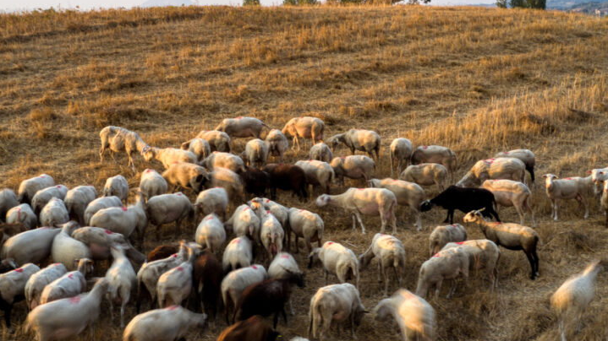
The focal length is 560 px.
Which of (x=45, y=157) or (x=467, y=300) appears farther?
(x=45, y=157)

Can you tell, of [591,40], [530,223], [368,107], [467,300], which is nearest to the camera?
[467,300]

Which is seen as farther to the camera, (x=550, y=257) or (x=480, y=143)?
(x=480, y=143)

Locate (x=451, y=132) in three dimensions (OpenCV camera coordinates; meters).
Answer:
(3.67, -0.95, 13.94)

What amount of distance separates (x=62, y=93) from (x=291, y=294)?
42.9ft

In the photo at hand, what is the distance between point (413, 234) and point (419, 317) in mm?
3508

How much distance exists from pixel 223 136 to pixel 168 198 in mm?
3707

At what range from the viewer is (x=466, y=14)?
31636 millimetres

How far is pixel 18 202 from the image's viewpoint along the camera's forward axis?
31.6 ft

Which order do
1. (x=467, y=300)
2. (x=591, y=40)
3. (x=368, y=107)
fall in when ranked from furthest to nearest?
(x=591, y=40), (x=368, y=107), (x=467, y=300)

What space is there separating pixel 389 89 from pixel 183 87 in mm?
6757

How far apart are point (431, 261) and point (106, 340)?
412 centimetres

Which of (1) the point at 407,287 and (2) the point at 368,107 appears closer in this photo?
(1) the point at 407,287

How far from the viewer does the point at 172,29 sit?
81.6ft

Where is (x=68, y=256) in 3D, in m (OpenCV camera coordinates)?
(-3.13, 1.15, 7.56)

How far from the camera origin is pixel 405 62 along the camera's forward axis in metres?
22.0

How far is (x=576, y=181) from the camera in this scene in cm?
1005

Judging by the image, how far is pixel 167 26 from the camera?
25.2 metres

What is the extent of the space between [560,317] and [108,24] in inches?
900

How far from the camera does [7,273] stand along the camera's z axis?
694 centimetres

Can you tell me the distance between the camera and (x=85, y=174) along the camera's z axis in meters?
12.1

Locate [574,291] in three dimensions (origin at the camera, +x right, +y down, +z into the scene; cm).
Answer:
(317, 142, 647)

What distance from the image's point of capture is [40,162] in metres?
12.9
